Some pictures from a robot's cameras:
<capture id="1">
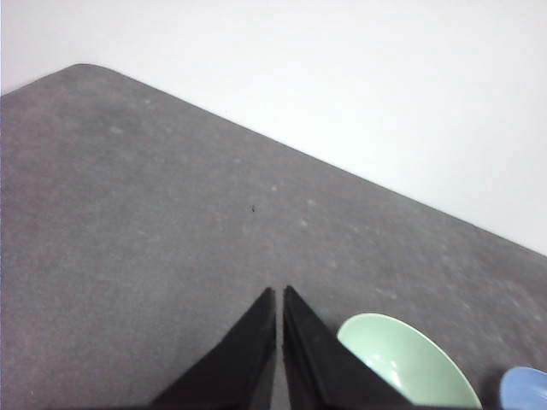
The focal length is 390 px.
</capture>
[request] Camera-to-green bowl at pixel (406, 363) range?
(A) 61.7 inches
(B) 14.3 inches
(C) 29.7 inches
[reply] B
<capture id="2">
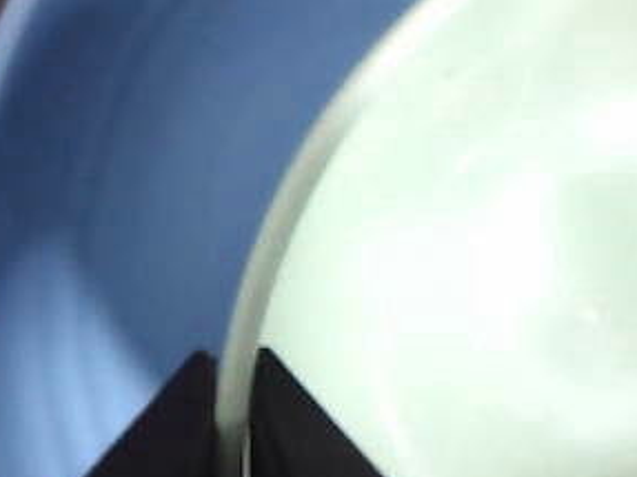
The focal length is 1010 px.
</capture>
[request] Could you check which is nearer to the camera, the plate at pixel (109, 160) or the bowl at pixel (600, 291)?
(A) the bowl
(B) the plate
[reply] B
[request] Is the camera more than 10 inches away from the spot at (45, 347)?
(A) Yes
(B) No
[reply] B
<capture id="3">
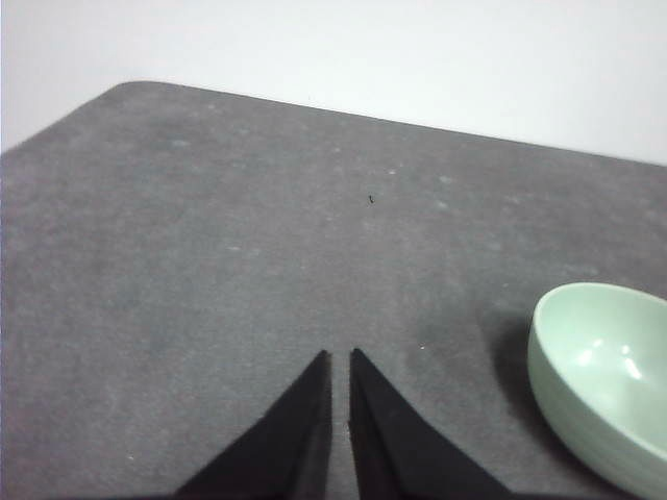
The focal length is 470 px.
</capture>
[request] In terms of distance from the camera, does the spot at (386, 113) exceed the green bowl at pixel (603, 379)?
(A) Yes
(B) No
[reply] A
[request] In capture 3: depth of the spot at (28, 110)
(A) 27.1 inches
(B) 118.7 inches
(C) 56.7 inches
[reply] A
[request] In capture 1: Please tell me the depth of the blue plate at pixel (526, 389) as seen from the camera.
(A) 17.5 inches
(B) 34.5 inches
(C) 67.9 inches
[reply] A
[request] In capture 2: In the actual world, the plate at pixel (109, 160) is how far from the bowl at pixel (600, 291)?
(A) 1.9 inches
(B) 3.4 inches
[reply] B
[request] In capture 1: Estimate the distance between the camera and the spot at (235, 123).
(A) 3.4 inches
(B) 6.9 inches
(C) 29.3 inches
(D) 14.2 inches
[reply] C
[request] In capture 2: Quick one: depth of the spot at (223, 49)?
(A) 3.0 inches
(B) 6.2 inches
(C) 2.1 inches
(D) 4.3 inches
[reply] B
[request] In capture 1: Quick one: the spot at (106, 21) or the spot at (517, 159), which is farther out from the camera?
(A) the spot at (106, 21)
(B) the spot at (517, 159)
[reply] B
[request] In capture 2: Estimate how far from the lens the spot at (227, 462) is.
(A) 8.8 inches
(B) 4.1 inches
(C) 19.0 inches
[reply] B
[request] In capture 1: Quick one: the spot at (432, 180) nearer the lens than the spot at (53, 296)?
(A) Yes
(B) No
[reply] B
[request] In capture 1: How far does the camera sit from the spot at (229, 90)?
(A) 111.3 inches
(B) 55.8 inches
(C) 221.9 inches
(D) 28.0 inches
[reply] D
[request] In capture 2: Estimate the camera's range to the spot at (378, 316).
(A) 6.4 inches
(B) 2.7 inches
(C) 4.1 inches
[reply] A
